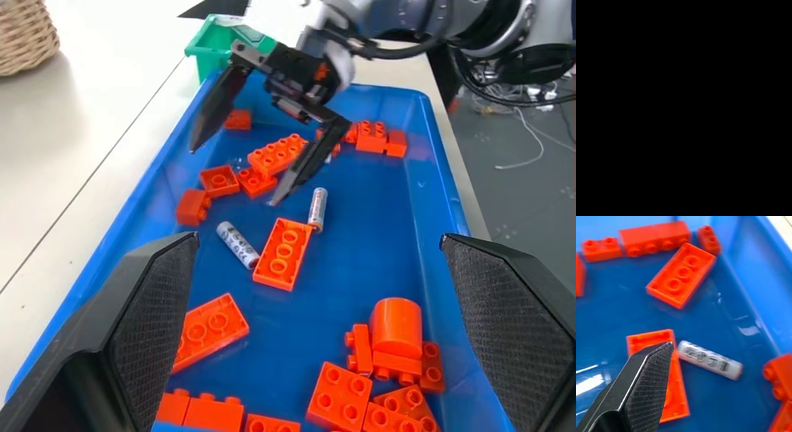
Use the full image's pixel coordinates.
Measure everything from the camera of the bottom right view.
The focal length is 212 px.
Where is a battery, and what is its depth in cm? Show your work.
Position in the image: (709, 359)
Opposite edges: (678, 347), (741, 373)
Apparent span = √((741 − 678)² + (373 − 347)²) = 68 px
Actual span ≈ 4.9 cm
Distance from the camera = focal length × actual span ÷ apparent span = 212 × 4.9 ÷ 68 = 15.3 cm
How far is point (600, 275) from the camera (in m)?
0.18
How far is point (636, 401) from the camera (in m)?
0.06
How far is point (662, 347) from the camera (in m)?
0.09
